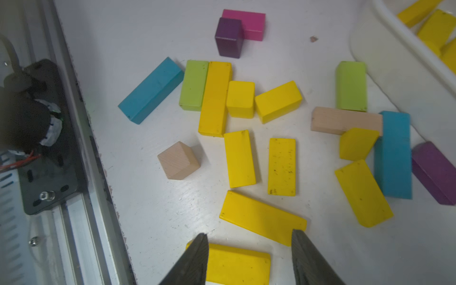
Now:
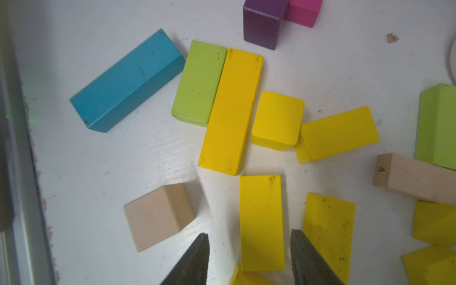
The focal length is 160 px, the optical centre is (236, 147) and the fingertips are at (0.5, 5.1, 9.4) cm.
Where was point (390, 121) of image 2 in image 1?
[317, 90]
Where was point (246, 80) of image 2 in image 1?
[222, 78]
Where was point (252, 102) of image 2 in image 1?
[226, 90]
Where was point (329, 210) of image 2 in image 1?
[279, 145]
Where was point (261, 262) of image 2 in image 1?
[241, 181]
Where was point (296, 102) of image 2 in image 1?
[250, 83]
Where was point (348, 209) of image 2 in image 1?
[291, 142]
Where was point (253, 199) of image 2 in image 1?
[232, 145]
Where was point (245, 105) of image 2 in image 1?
[222, 92]
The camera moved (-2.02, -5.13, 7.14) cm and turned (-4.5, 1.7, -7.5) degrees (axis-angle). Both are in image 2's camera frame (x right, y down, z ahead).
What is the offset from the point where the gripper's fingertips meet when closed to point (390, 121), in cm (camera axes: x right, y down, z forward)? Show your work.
Same point in image 1: (317, 90)
Lens distortion: small
Without the rotation = (317, 90) rotated by (4.5, -1.7, 7.5) degrees = (321, 88)
Shift in x = 321 - 390 = -69 px
Pixels from centre = 321 - 236 = 85 px
Depth = (focal length * move right - pixels from centre * move ahead) / shift = (160 * (-2.02) - 85 * 7.14) / (-69) = (-323.2 - 606.9) / (-69) = -930.1 / (-69) = 13.5 cm
Right of the camera = (x - centre x) * depth / focal length = (390 - 236) * 13.5 / 160 = 13.0 cm
Down from the camera = (y - centre y) * depth / focal length = (121 - 147) * 13.5 / 160 = -2.2 cm
From the fingertips = (right, down, depth) - fingertips = (13.0, -2.2, 13.5) - (0.5, 5.1, 9.4) = (12.5, -7.3, 4.1) cm
Would closing now pinch that exact spot? no
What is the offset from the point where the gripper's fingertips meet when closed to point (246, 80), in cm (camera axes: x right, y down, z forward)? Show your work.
Same point in image 1: (222, 78)
Lens distortion: small, but non-square pixels can throw off triangulation
Estimated depth ~ 12.4 cm
Right of the camera ~ 0.8 cm
Down from the camera ~ -4.9 cm
From the fingertips = (right, down, depth) - fingertips = (0.8, -4.9, 12.4) - (0.5, 5.1, 9.4) = (0.3, -10.0, 3.0) cm
Would closing now pinch that exact spot? no
